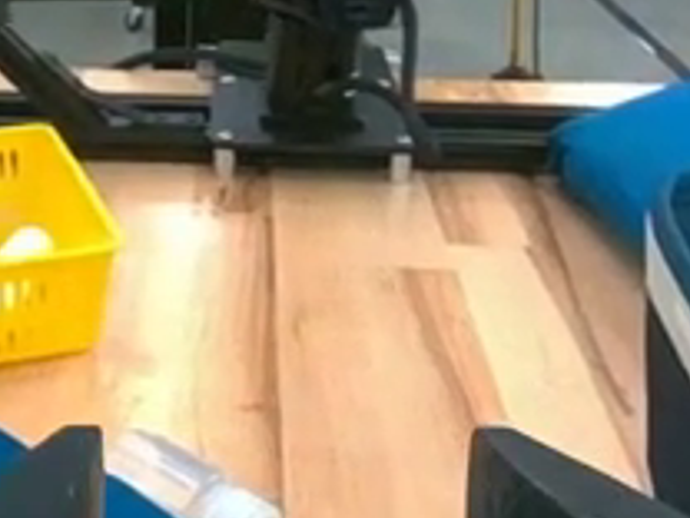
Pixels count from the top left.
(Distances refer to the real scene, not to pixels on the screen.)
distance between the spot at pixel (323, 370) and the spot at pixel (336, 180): 0.211 m
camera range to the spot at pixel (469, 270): 0.572 m
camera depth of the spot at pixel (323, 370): 0.477 m
